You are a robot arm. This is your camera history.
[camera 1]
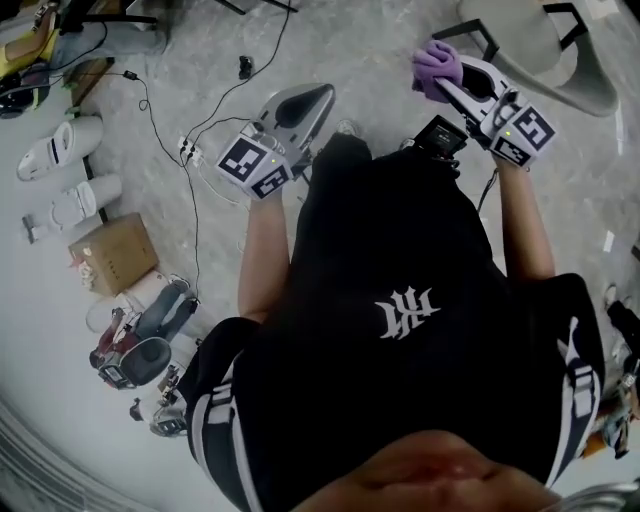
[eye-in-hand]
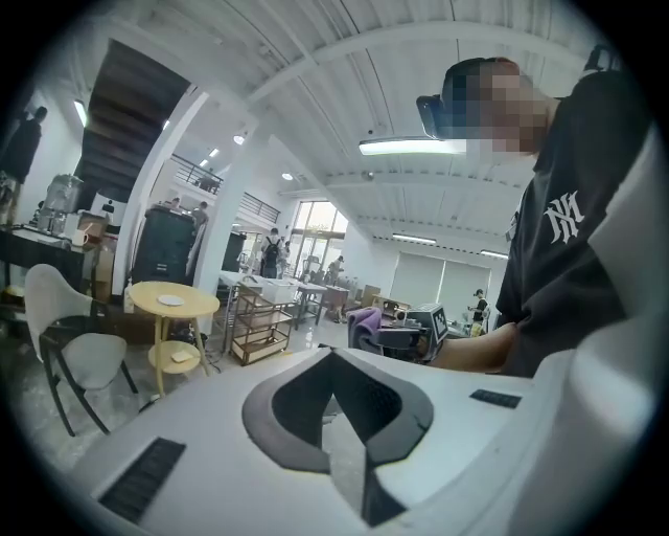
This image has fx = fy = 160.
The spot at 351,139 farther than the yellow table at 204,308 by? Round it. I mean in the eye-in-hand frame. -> 95 centimeters
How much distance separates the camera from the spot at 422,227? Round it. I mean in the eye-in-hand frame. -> 359 centimeters
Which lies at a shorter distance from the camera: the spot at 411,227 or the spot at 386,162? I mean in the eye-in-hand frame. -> the spot at 386,162
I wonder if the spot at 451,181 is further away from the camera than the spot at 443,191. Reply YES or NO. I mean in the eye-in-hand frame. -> NO
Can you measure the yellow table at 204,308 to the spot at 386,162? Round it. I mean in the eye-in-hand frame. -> 261 centimeters
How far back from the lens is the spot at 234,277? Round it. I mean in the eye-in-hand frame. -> 156 centimeters
